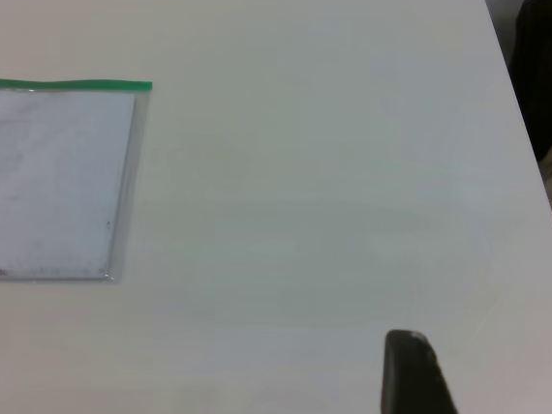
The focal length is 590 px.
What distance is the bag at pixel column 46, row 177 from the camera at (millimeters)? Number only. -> 562
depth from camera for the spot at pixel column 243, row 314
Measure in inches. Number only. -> 19.7
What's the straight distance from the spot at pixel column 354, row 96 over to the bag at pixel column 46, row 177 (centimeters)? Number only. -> 32.4
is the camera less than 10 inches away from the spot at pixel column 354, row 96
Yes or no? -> no
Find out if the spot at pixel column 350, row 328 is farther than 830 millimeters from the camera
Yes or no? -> no
